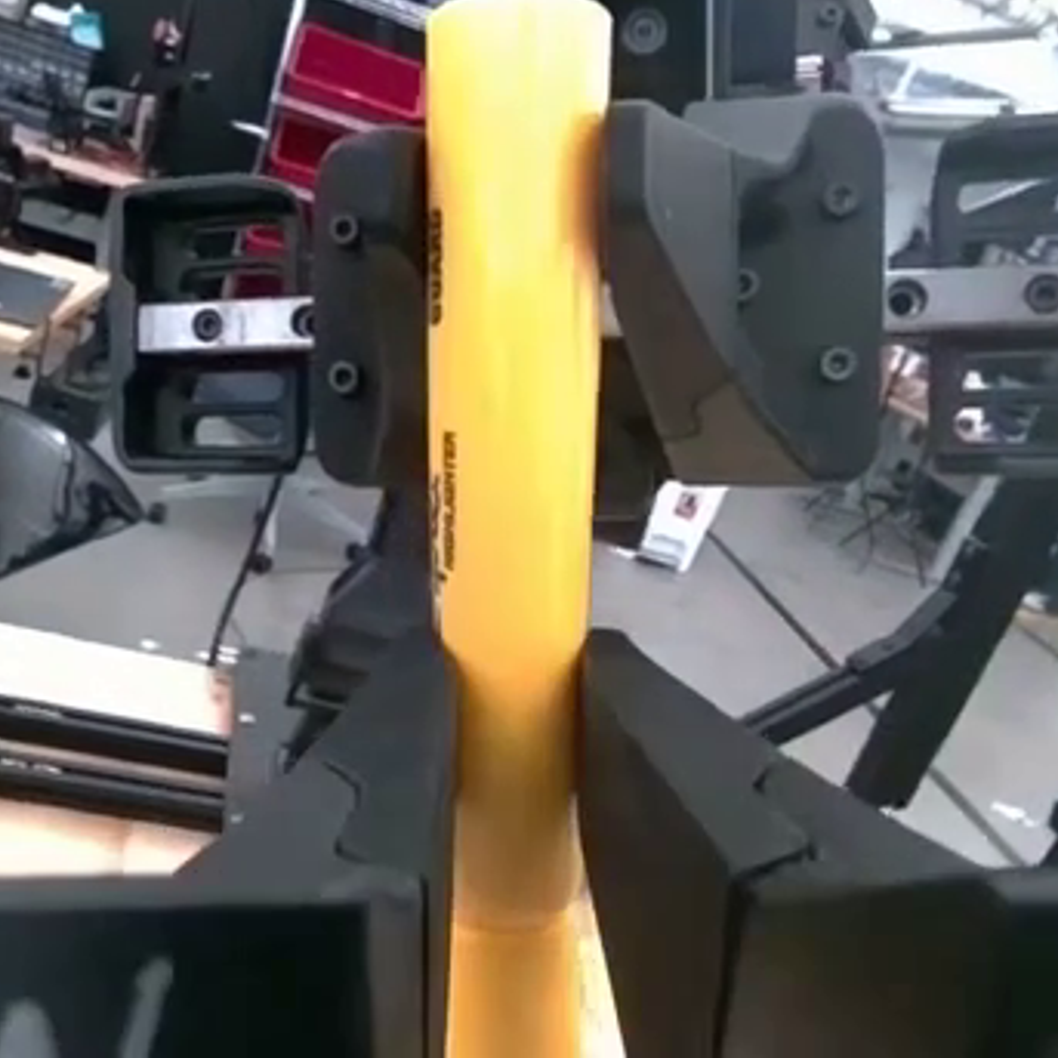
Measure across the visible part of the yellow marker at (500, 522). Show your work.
Physical size ≈ 1.4 cm
Edge pixels: (436, 522), (587, 522)
Size in pixels = 587 - 436 = 151 px
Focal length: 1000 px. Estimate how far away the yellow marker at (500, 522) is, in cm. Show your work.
Depth = focal length × physical size / size in pixels = 1000 × 1.4 / 151 = 9.3 cm
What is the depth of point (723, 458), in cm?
14.4
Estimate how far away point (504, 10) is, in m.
0.089
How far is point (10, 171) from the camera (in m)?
2.060
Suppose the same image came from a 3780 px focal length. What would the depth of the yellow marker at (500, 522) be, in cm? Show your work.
Depth = focal length × physical size / size in pixels = 3780 × 1.4 / 151 = 35.0 cm
